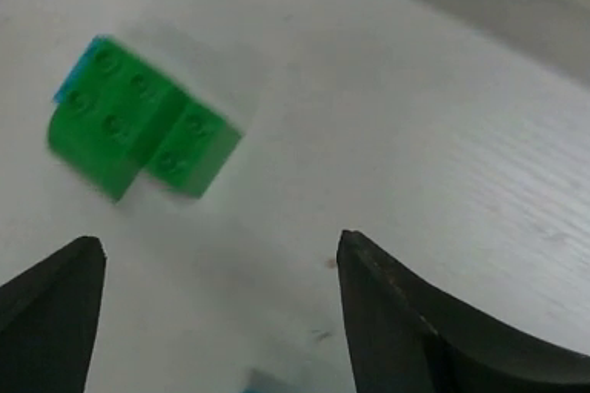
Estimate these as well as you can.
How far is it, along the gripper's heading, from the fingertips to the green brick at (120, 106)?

Around 6.4 cm to go.

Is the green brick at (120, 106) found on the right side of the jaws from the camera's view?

No

